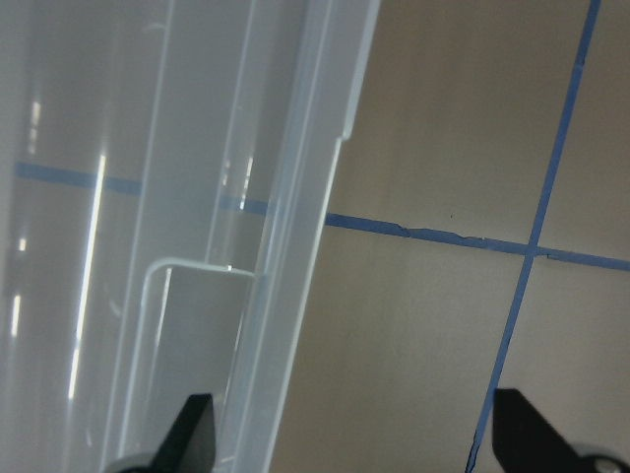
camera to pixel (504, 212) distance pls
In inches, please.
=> The camera is 15.8 inches from pixel (504, 212).
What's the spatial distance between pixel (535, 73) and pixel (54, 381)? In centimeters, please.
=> About 45.2 centimeters apart.
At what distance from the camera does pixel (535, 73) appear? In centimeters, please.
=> The depth is 37.7 centimeters.
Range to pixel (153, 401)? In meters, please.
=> About 0.367 meters from the camera.
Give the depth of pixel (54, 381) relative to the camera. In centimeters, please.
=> About 34.4 centimeters.
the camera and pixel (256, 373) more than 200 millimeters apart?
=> yes
